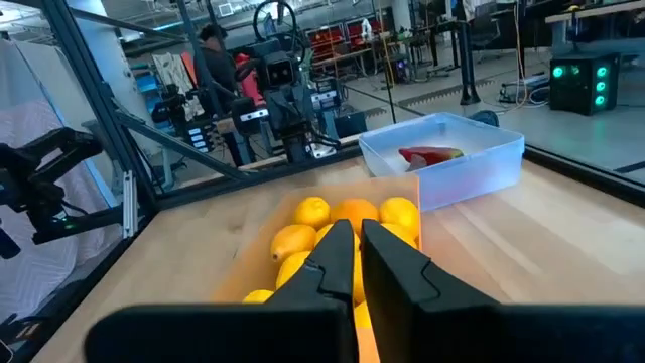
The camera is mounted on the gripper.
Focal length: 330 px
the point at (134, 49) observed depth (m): 3.893
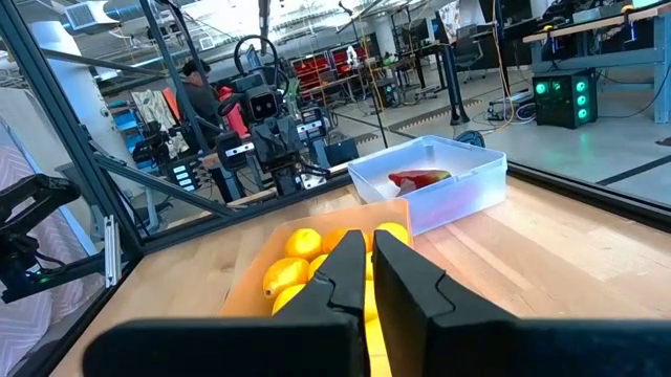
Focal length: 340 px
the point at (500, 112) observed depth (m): 3.674
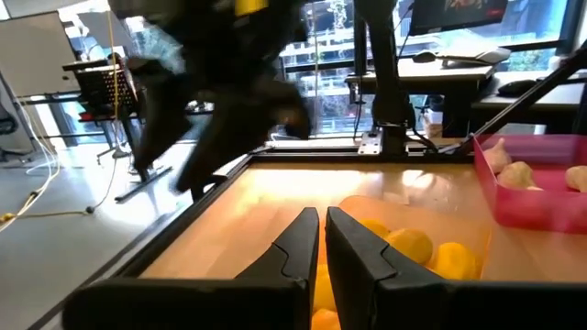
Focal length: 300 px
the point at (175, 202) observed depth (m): 2.569
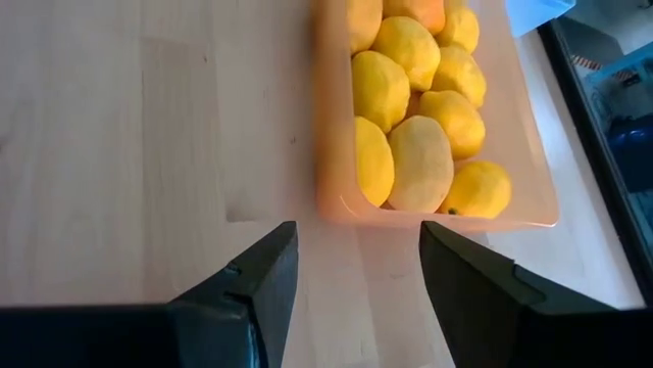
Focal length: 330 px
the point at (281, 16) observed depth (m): 0.287
